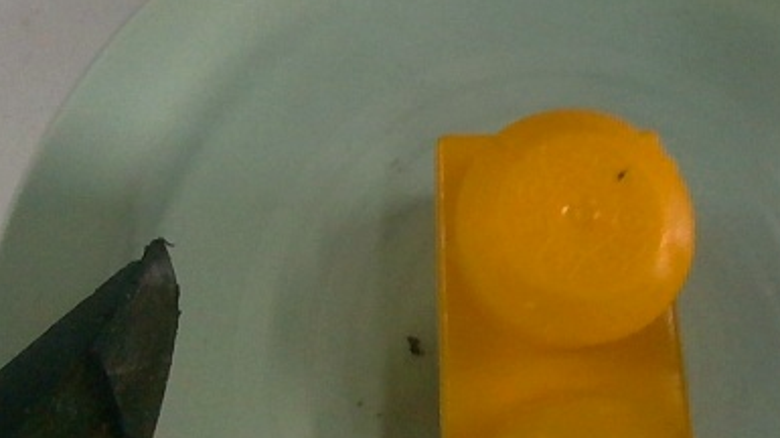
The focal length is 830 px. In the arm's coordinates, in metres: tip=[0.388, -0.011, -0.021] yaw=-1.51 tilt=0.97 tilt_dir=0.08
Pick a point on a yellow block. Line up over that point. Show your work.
Yellow block: pixel (570, 355)
Where the gripper would land: (504, 297)
Gap right in the image ~ 0.007 m
Gap up in the image ~ -0.007 m
Image right, in the arm's axes = (cos(yaw), sin(yaw)) = (cos(-1.51), sin(-1.51)) = (0.061, -0.998)
Image up, in the arm's axes = (-sin(yaw), cos(yaw)) = (0.998, 0.061)
Move = gap right * image right + gap up * image up = 0.007 * (0.061, -0.998) + (-0.007) * (0.998, 0.061) = (-0.007, -0.007) m
New position = tip + move = (0.388, -0.011) + (-0.007, -0.007) = (0.381, -0.018) m
Length of the move = sqrt((-0.007)**2 + (-0.007)**2) = 0.010 m
Lined up before moving (within 0.02 m)? 0.010 < 0.02, so yes
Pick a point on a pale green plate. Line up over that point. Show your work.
Pale green plate: pixel (278, 67)
Where the gripper would land: (504, 297)
Gap right in the image ~ -0.038 m
Gap up in the image ~ 0.050 m
Image right, in the arm's axes = (cos(yaw), sin(yaw)) = (cos(-1.51), sin(-1.51)) = (0.061, -0.998)
Image up, in the arm's axes = (-sin(yaw), cos(yaw)) = (0.998, 0.061)
Move = gap right * image right + gap up * image up = -0.038 * (0.061, -0.998) + 0.050 * (0.998, 0.061) = (0.048, 0.041) m
New position = tip + move = (0.388, -0.011) + (0.048, 0.041) = (0.436, 0.030) m
Length of the move = sqrt(0.048**2 + 0.041**2) = 0.063 m
Lined up before moving (within 0.02 m)? 0.063 >= 0.02, so no
